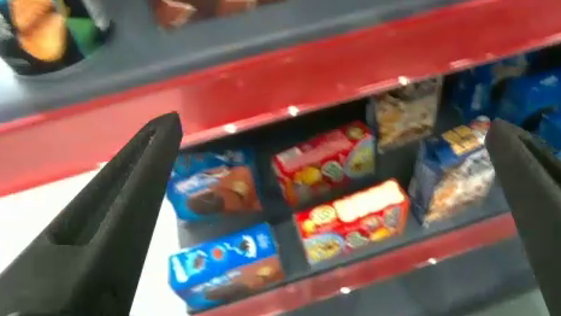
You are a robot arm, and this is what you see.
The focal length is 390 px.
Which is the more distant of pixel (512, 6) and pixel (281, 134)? pixel (281, 134)
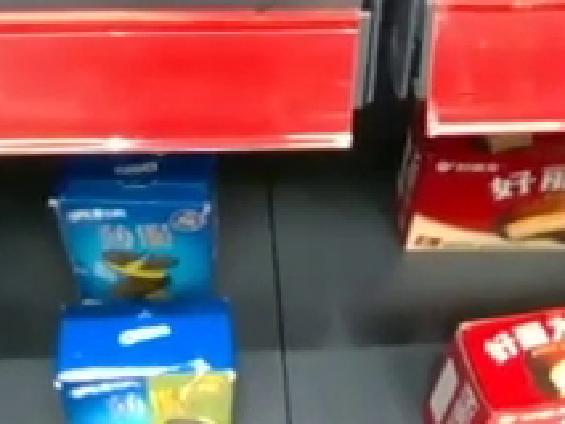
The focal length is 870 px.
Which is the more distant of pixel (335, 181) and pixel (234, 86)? pixel (335, 181)
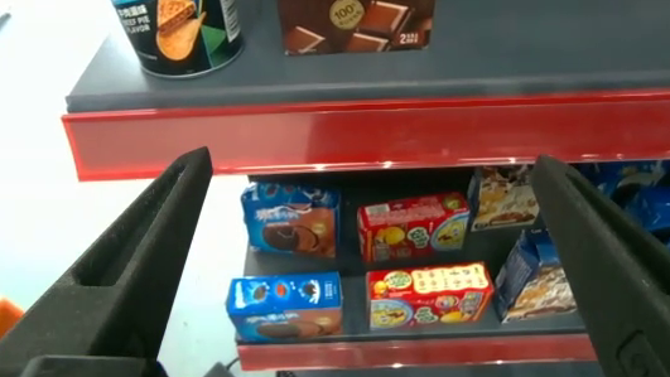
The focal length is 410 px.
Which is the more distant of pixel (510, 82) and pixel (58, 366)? pixel (510, 82)
